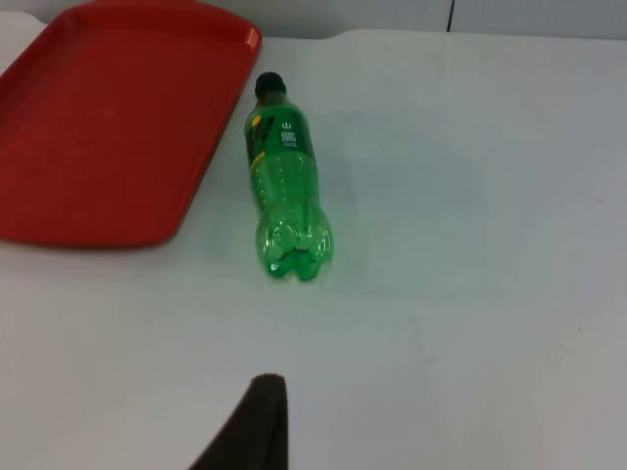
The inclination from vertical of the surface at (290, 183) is 82°.
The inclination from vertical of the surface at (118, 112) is 90°.
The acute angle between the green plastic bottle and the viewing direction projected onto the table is 9°.
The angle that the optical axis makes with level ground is 48°.
